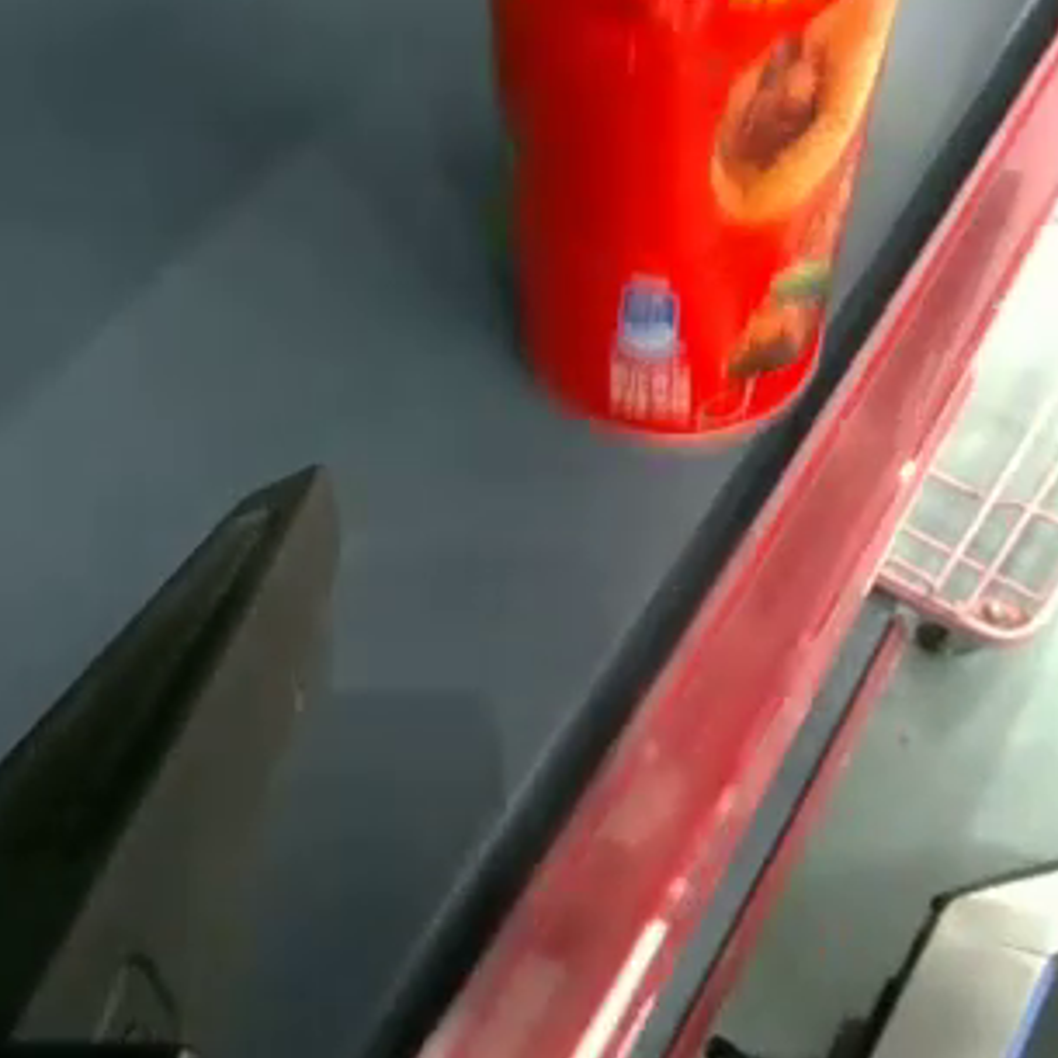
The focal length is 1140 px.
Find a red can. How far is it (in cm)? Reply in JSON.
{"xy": [688, 29], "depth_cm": 15.9}
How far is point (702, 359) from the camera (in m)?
0.22
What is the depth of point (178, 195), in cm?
26.0
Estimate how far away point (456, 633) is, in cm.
21.1
